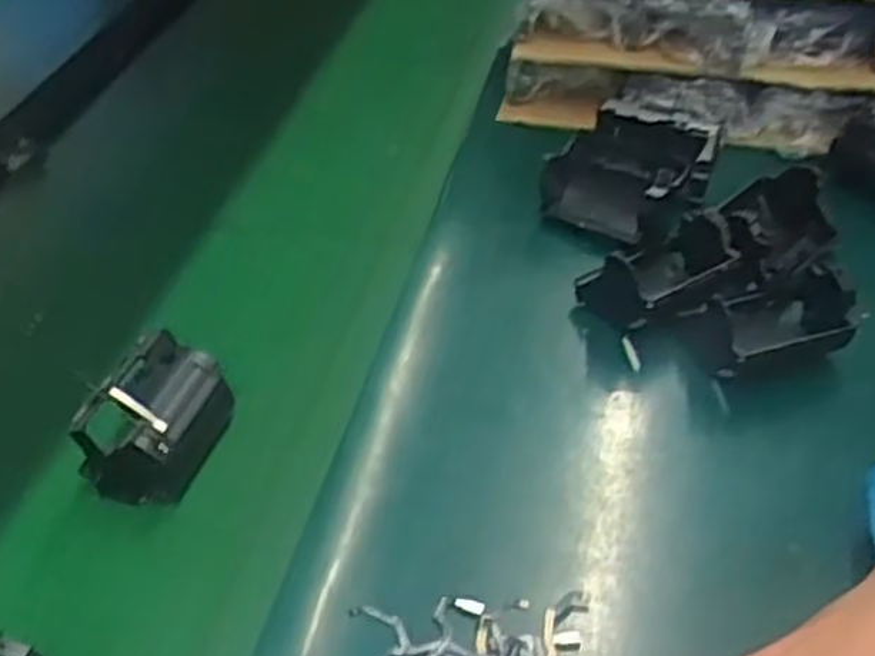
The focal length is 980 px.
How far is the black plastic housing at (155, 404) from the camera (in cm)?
44.4
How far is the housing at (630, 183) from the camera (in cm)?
55.8
